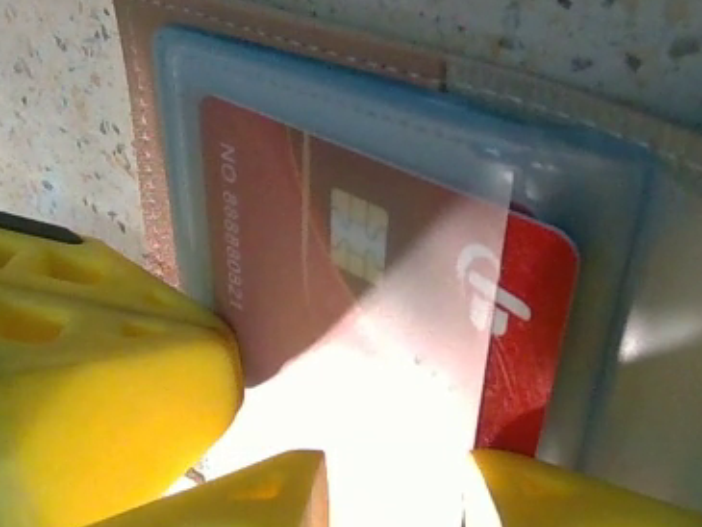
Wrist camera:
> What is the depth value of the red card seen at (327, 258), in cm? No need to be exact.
10 cm
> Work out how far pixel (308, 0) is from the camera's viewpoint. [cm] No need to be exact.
10 cm
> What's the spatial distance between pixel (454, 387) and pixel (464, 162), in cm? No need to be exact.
3 cm
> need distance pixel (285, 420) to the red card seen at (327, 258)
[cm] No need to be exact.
4 cm
